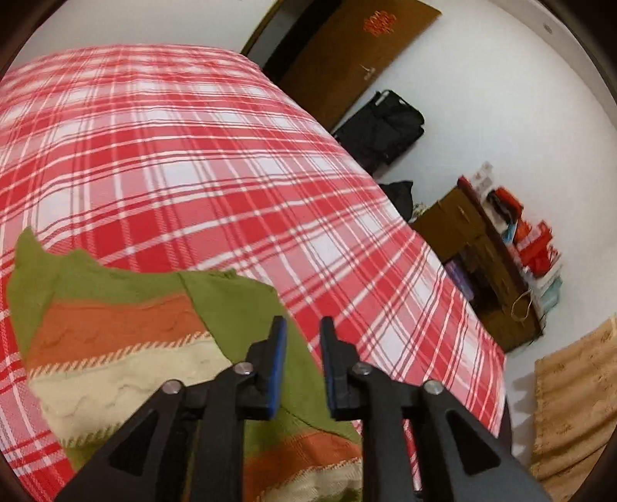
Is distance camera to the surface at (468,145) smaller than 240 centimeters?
Yes

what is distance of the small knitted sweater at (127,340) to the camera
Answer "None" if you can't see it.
About 10.9 centimeters

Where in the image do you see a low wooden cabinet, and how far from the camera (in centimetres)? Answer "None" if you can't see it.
(481,263), 112.3 centimeters

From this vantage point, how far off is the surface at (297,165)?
About 41.7 centimeters

